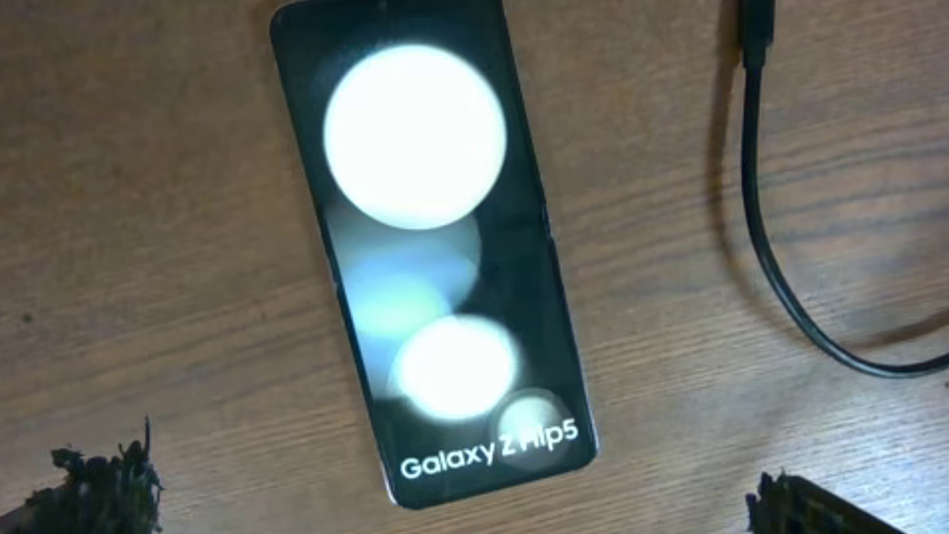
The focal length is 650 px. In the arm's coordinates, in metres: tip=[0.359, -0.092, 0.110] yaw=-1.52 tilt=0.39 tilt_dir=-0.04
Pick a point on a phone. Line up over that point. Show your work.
Phone: at (393, 46)
Where the gripper would land: (451, 355)
Gap right in the image ≈ -0.018 m
Gap up in the image ≈ 0.095 m
Image right, in the arm's axes = (cos(yaw), sin(yaw)) = (cos(-1.52), sin(-1.52)) = (0.051, -0.999)
Image up, in the arm's axes = (-sin(yaw), cos(yaw)) = (0.999, 0.051)
Move = gap right × image right + gap up × image up = -0.018 × (0.051, -0.999) + 0.095 × (0.999, 0.051) = (0.094, 0.023) m
New position = tip + move = (0.359, -0.092) + (0.094, 0.023) = (0.453, -0.069) m
Length of the move = √(0.094² + 0.023²) = 0.097 m
Lined up before moving (within 0.02 m)? 0.097 ≥ 0.02, so no
